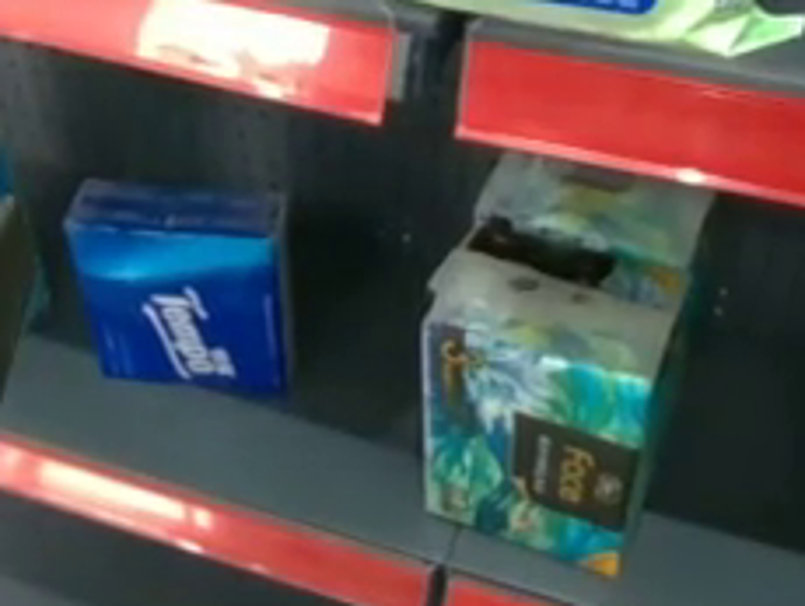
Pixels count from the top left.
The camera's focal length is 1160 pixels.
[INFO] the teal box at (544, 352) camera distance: 62.4 centimeters
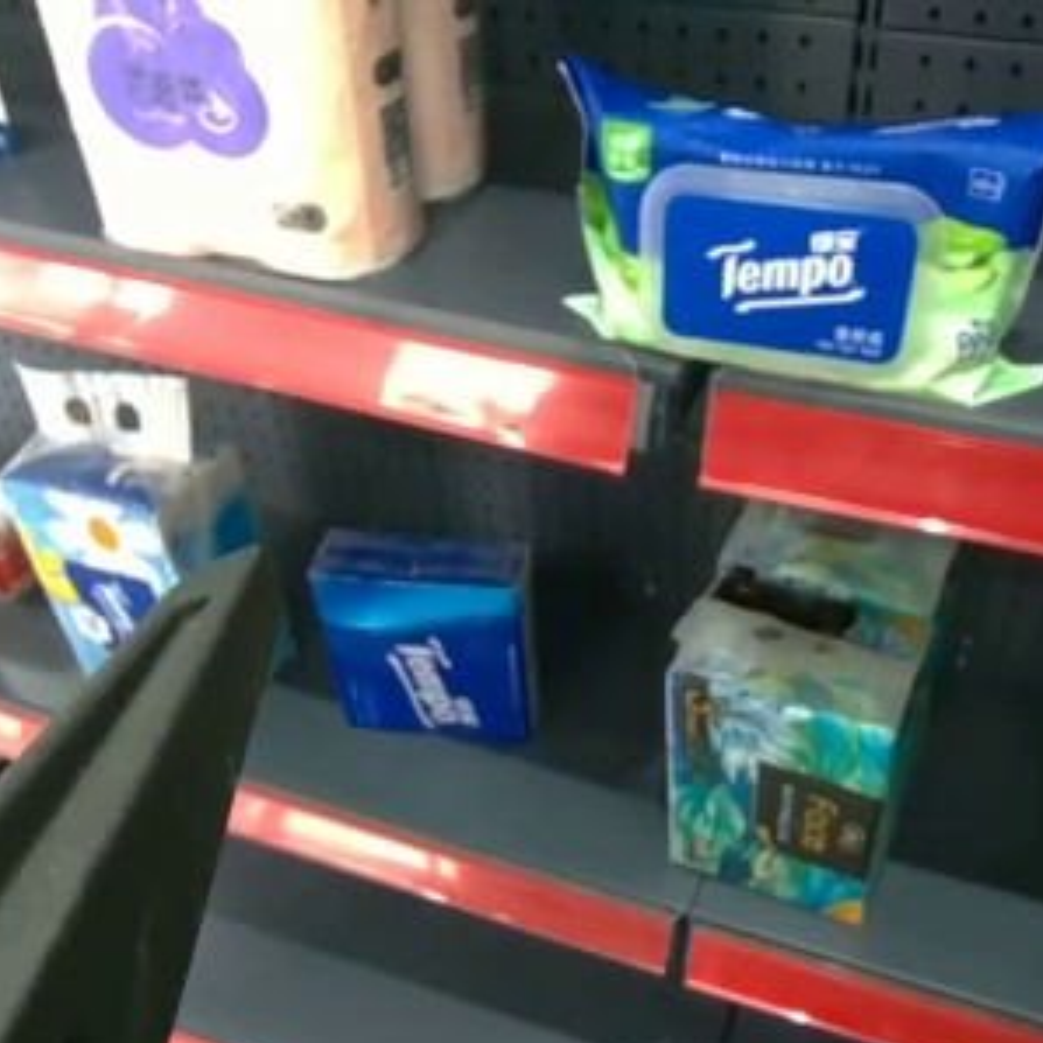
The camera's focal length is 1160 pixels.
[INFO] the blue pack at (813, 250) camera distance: 42.6 centimeters
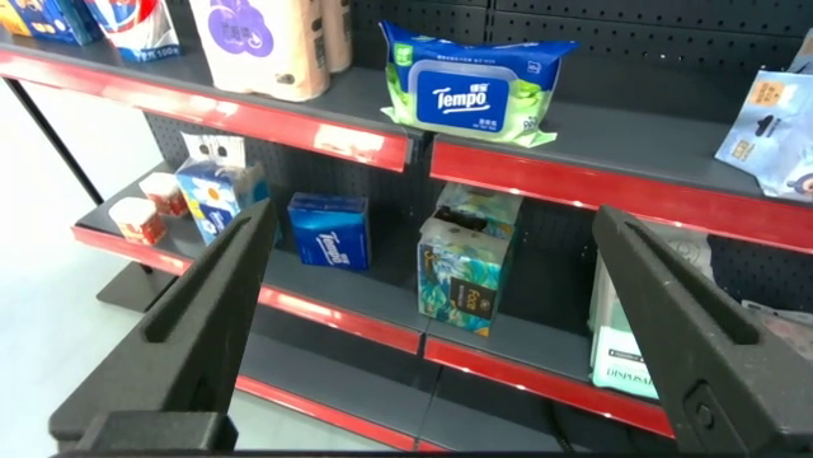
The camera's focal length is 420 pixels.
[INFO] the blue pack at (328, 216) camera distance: 78.0 centimeters
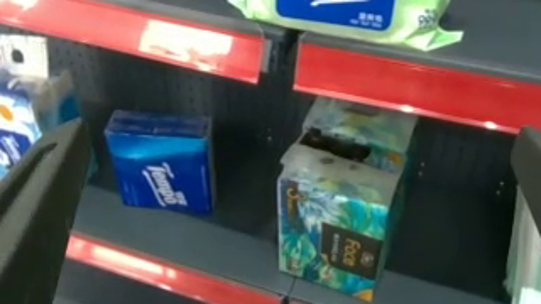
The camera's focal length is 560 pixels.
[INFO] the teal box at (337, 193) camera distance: 62.3 centimeters
